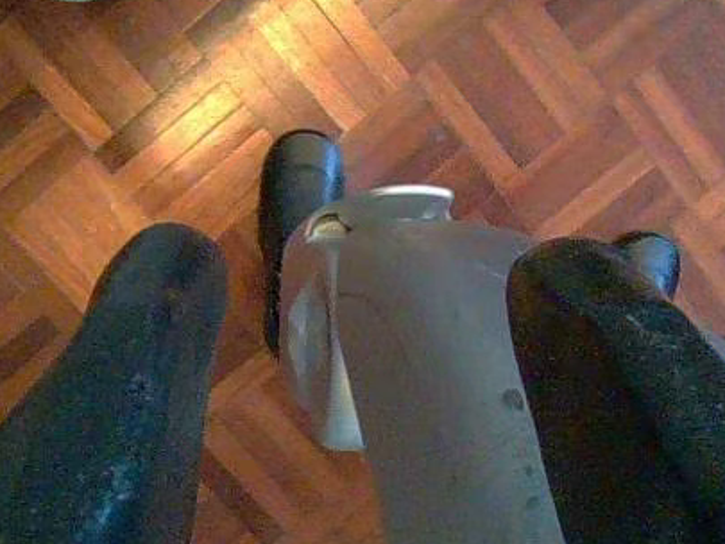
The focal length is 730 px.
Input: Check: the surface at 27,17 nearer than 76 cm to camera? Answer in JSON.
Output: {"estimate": true}
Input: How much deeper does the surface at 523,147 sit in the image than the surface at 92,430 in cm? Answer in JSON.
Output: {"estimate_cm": 58.3}
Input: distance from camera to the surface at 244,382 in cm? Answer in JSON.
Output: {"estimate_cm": 64.7}
